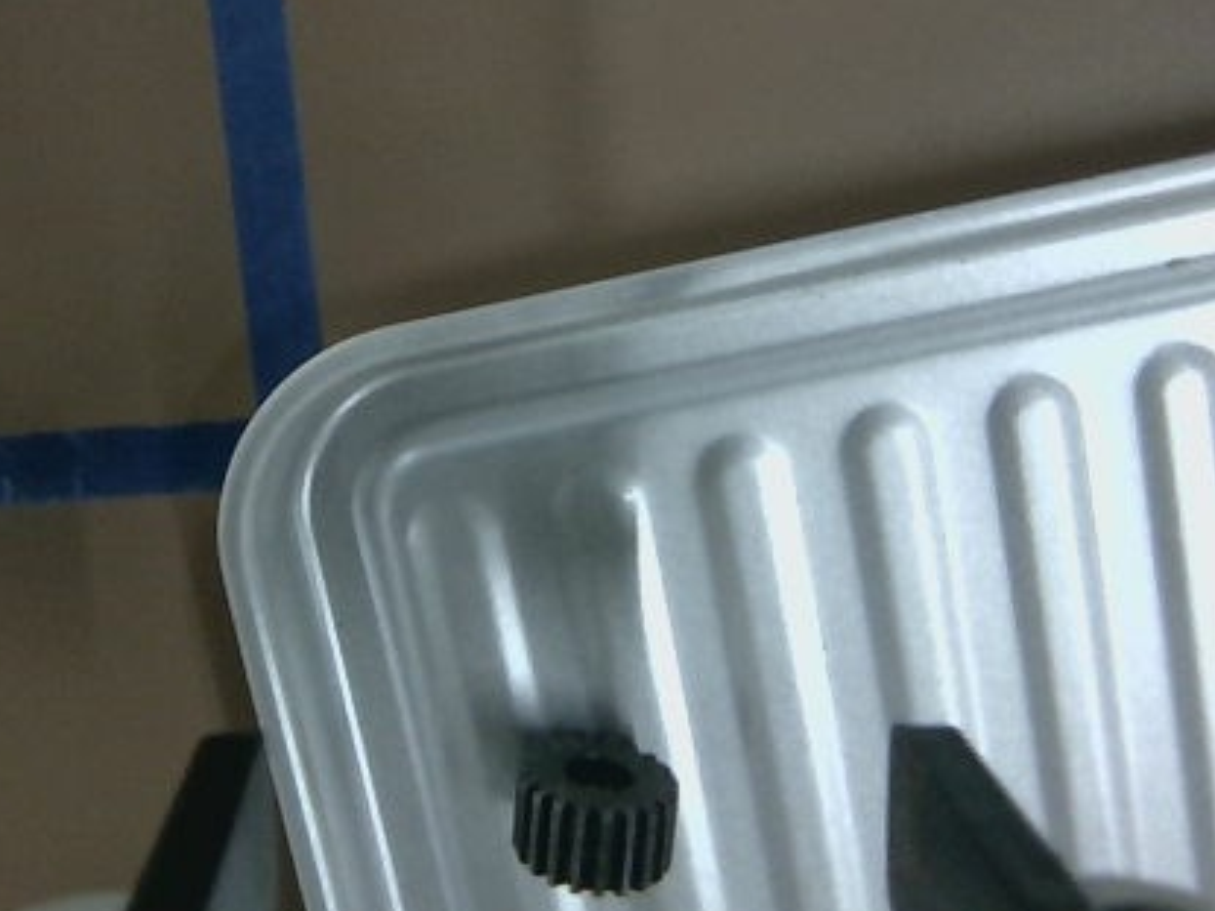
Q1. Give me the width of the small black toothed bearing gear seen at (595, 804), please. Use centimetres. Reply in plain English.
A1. The width of the small black toothed bearing gear seen at (595, 804) is 2.1 cm.

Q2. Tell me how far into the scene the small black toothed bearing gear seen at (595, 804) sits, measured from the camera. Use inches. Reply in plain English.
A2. The distance from the camera to the small black toothed bearing gear seen at (595, 804) is 6.9 in.

